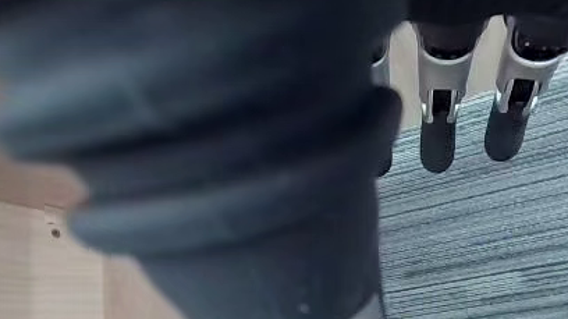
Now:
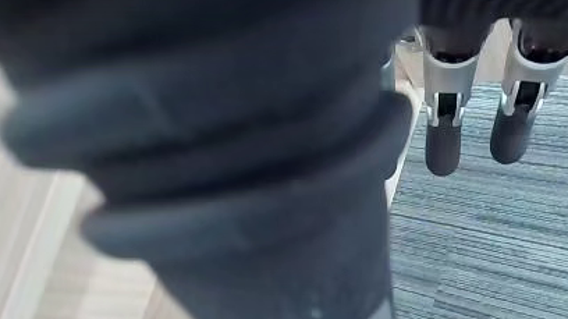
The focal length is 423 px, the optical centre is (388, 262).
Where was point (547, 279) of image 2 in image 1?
[493, 308]
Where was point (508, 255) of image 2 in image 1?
[449, 300]
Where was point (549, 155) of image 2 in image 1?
[444, 192]
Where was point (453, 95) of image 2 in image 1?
on the gripper
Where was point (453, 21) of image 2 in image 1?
on the gripper
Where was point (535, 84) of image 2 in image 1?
on the gripper
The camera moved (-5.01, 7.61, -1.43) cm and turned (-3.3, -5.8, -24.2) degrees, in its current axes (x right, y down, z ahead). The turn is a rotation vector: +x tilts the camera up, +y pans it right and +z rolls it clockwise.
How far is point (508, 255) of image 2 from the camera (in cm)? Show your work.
Same point in image 1: (449, 300)
Lens distortion: small
With the camera's turn undone = (449, 300) rotated by (3.3, 5.8, 24.2) degrees = (475, 308)
Shift in y = 308 − 255 = 53 px
Pixels from centre = 308 − 262 = 46 px
Depth = (focal length × move down − pixels from centre × move ahead) / shift = (423 × 7.61 − 46 × (-1.43)) / 53 = (3219.03 − (-65.78)) / 53 = 3284.81 / 53 = 62.0 cm
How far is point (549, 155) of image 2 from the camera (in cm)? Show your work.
Same point in image 1: (444, 192)
Lens distortion: small
With the camera's turn undone = (444, 192) rotated by (3.3, 5.8, 24.2) degrees = (518, 205)
Shift in y = 205 − 155 = 50 px
Pixels from centre = 205 − 262 = -57 px
Depth = (focal length × move down − pixels from centre × move ahead) / shift = (423 × 7.61 − (-57) × (-1.43)) / 50 = (3219.03 − 81.51) / 50 = 3137.52 / 50 = 62.8 cm
